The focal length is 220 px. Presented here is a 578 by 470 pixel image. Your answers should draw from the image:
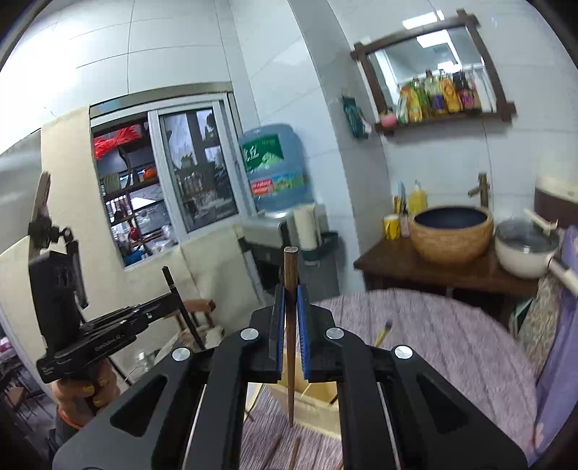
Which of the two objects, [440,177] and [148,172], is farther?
[148,172]

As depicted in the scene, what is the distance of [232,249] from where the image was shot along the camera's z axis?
111.4 centimetres

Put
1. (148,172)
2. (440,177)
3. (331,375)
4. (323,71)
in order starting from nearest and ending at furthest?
(331,375) → (323,71) → (440,177) → (148,172)

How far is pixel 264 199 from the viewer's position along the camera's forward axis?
0.970 metres

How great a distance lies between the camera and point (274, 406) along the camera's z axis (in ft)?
1.162

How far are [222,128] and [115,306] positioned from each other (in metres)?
1.035

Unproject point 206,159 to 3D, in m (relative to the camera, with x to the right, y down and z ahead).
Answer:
(-0.443, -0.395, 1.088)

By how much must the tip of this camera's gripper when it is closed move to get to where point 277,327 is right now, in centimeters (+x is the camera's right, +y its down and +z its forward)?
(-0.6, 0.1, -4.5)

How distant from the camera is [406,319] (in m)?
0.499

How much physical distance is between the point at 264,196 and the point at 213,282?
498mm

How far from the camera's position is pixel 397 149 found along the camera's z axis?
101.3cm

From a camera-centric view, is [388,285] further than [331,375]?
Yes

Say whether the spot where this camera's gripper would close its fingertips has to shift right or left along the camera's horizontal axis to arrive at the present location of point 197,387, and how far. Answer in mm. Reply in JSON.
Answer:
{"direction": "left", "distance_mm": 34}

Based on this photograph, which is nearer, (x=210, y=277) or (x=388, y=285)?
(x=388, y=285)

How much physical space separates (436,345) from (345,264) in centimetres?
69.2

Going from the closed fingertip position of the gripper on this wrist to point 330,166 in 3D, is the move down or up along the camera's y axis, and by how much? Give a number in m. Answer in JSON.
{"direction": "up", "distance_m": 0.325}

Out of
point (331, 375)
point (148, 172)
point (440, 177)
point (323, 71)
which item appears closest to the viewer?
point (331, 375)

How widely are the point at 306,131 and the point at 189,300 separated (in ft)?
3.032

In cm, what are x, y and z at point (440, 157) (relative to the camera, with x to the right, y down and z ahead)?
(72.8, -36.6, 84.7)

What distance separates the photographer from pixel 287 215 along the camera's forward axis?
0.923 metres

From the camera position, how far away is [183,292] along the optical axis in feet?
3.130

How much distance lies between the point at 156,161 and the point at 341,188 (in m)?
0.858

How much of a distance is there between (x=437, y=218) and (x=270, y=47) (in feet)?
3.910

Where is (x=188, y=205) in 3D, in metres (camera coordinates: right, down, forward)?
(-0.505, -0.141, 1.029)

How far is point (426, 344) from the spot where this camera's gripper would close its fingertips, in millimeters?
464

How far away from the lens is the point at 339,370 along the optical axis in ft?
0.209

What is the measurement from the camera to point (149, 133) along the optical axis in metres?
0.903
